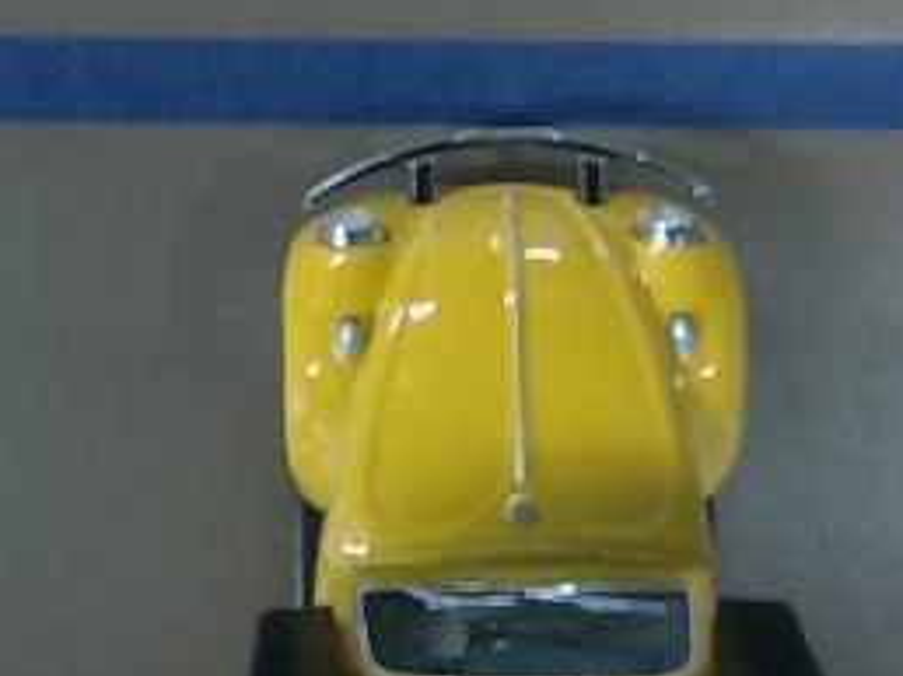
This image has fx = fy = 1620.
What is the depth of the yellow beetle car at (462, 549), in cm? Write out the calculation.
Actual size: about 3.6 cm
Edges: (313, 549), (712, 549)
Apparent size = 712 - 313 = 399 px
Depth = focal length * actual size / apparent size = 1620 * 3.6 / 399 = 14.6 cm
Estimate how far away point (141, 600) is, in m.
0.19
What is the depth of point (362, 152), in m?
0.19
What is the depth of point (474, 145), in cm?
18.8
